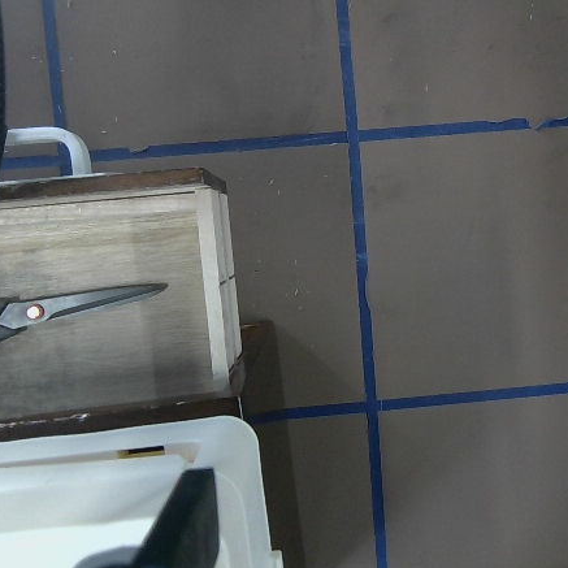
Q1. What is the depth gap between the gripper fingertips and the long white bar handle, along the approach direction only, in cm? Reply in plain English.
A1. In the pointing direction, the distance still to close between the jaws and the long white bar handle is 22.1 cm.

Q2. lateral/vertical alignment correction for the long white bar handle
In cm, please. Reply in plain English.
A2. Before approaching the long white bar handle, the arm must first move 21.7 cm to the left and 11.3 cm up.

